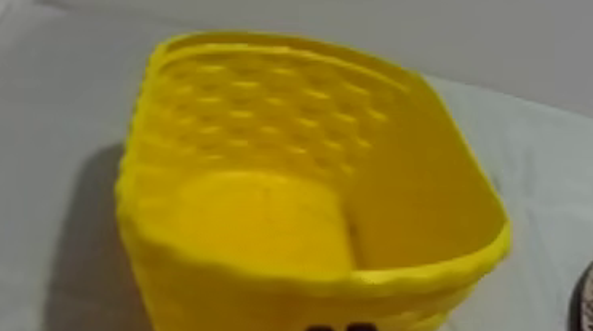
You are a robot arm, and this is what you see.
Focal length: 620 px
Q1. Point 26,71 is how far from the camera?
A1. 55.8cm

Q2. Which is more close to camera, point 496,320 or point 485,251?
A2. point 485,251

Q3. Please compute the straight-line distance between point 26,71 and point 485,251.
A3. 47.1cm

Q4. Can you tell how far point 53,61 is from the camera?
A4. 58.0cm

